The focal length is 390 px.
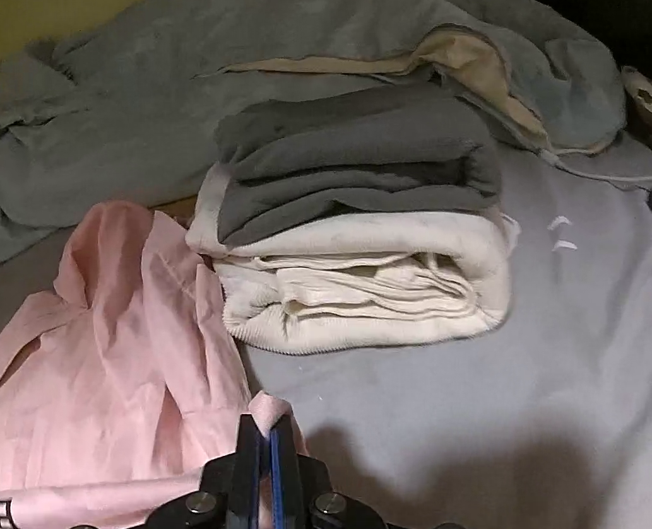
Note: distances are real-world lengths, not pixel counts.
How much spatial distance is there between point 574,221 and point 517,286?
79 millimetres

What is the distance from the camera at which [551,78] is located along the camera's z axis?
0.316 m

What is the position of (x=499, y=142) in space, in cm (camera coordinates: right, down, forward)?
(16.4, -11.8, 32.7)

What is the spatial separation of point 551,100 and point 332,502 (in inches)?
15.39

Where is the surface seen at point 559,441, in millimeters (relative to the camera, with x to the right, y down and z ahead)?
(100, 66, 127)

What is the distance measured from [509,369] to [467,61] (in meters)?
0.274

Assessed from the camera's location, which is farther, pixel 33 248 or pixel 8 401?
pixel 33 248

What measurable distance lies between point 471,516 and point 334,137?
0.551 ft

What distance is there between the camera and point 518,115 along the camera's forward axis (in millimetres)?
295

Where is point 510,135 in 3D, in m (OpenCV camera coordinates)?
(0.169, -0.121, 0.311)

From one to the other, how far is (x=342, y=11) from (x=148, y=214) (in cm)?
34.0

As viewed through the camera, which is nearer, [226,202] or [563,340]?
[563,340]

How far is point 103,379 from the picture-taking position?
192 mm

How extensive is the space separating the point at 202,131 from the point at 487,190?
283mm

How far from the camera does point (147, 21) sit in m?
0.540

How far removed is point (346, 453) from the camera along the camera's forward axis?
0.483 feet

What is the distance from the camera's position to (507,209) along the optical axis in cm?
24.0

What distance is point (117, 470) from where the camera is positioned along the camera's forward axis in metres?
0.145

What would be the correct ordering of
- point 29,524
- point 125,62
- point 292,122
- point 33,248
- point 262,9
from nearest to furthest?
point 29,524
point 292,122
point 33,248
point 262,9
point 125,62

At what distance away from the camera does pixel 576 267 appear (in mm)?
190

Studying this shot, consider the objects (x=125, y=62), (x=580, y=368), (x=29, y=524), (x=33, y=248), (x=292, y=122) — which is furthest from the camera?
(x=125, y=62)

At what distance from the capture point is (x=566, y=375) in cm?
14.8

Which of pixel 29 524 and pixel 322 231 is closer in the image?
pixel 29 524
